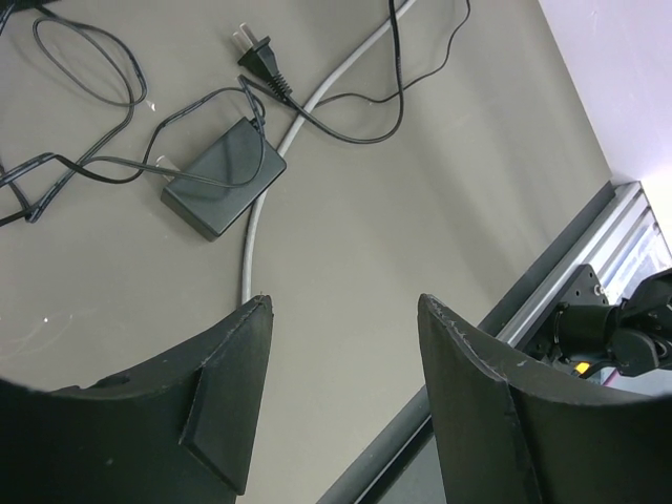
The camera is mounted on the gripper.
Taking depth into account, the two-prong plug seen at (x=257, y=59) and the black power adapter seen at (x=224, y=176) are 10 cm apart.
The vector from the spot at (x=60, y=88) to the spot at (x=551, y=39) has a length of 57 cm.
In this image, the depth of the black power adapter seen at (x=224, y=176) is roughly 26 cm.
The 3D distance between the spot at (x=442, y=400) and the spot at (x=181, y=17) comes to 31 cm.
